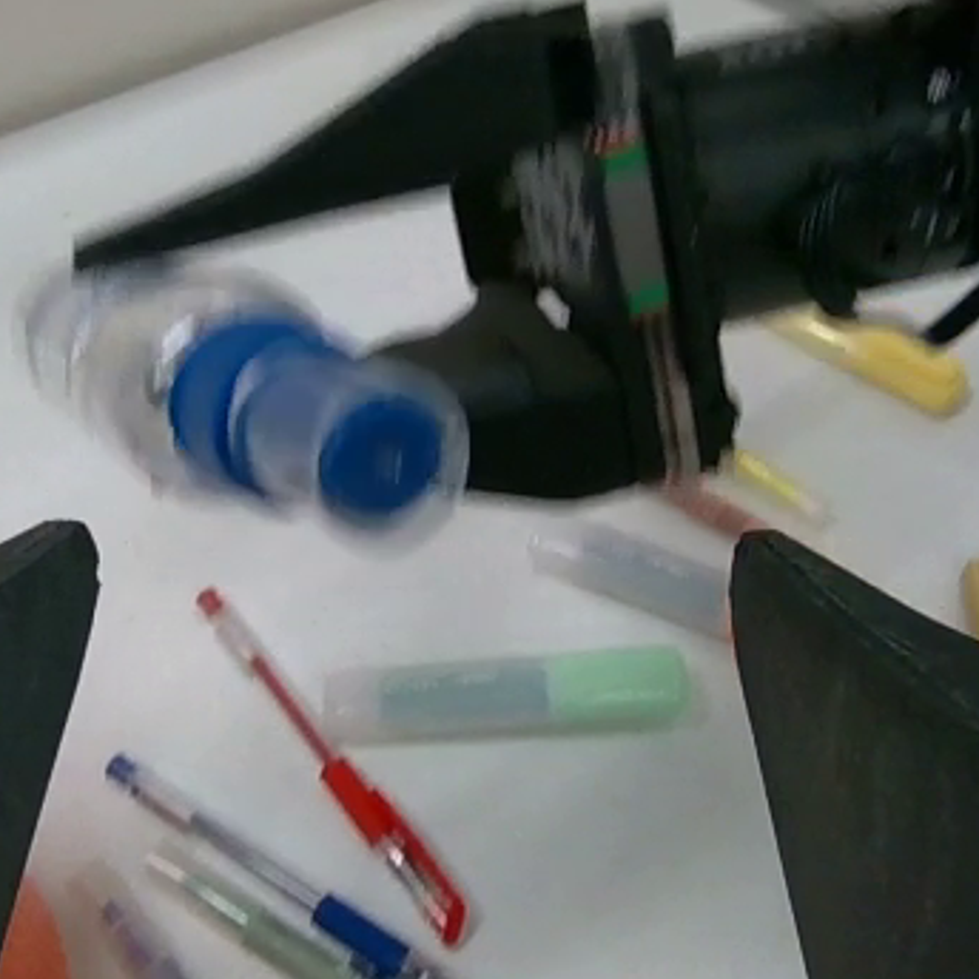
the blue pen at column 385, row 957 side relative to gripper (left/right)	left
